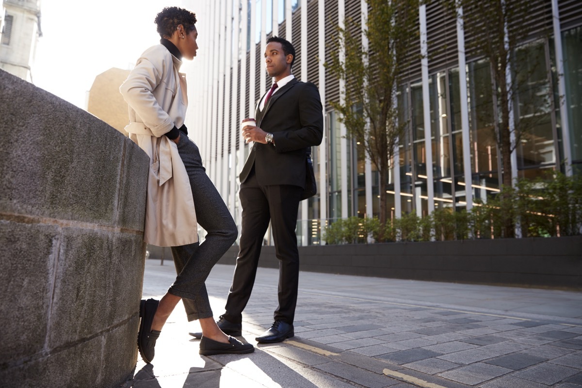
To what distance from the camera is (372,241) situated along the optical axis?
12.2 m

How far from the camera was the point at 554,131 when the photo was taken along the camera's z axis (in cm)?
1130

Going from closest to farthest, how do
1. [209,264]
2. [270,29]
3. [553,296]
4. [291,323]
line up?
[209,264] → [291,323] → [553,296] → [270,29]

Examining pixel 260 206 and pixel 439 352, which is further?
pixel 260 206

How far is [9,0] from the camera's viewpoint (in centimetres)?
314

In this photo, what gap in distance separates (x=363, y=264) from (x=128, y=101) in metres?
9.96

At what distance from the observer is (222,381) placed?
1.95 m

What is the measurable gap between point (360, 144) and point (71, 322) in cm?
1170

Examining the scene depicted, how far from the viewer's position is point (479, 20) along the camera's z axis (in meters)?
10.4

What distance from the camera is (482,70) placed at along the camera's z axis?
13.1m

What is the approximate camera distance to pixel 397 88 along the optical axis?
40.9 feet

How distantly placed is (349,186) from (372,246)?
5724 mm

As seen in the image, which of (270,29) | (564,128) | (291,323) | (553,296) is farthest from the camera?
(270,29)

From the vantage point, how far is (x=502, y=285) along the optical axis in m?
8.08

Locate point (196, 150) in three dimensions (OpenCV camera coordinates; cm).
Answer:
(-53, -25, 246)

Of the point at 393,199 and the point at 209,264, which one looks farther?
the point at 393,199

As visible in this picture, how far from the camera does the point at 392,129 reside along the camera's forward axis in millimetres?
12273

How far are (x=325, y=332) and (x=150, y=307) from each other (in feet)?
4.66

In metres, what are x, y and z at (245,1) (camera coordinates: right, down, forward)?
(-2.82, -11.97, 27.16)

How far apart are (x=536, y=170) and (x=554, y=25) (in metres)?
3.80

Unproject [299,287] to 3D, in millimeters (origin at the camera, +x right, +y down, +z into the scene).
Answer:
(136, 1599, 7434)

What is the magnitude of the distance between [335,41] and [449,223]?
670 cm

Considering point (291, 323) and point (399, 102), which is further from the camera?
point (399, 102)
